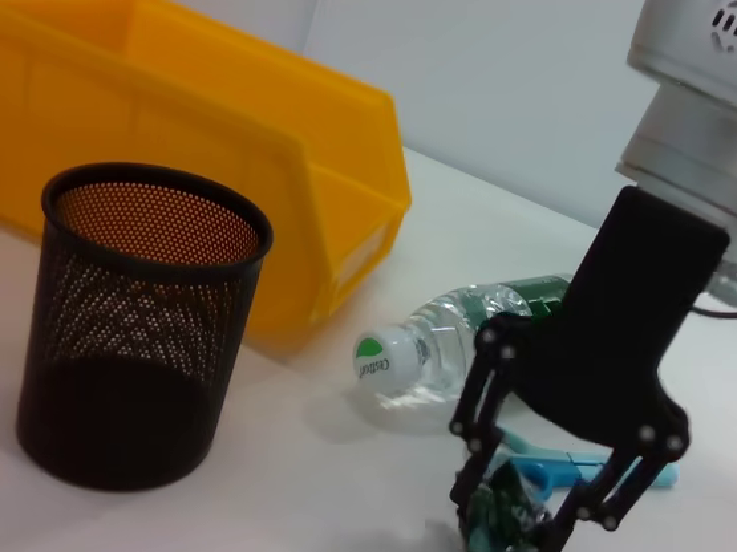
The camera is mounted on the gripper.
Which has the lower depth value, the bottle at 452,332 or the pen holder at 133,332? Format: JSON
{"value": "pen holder"}
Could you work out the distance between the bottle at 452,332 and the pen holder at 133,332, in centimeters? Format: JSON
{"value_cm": 17.4}
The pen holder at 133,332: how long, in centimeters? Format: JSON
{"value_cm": 12.9}
